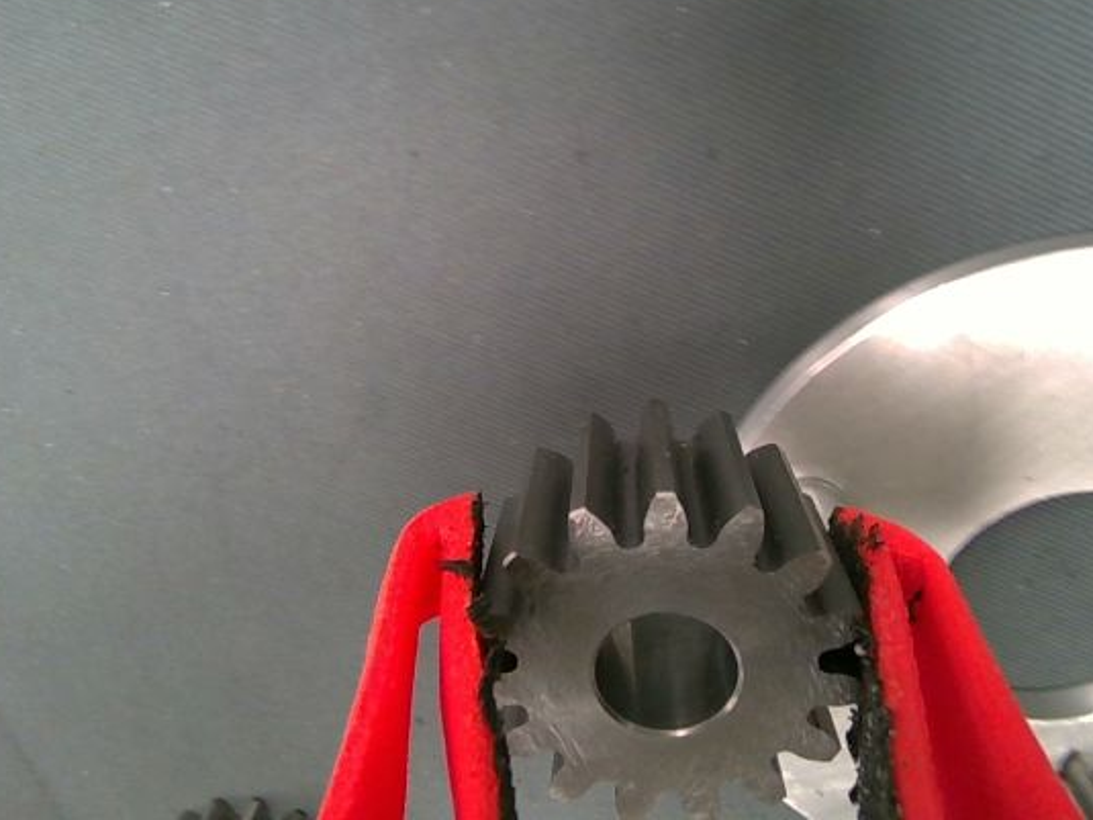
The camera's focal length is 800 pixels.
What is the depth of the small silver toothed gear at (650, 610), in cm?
7.9
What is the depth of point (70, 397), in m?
0.156
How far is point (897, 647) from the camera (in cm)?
7.4
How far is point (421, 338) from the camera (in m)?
0.144
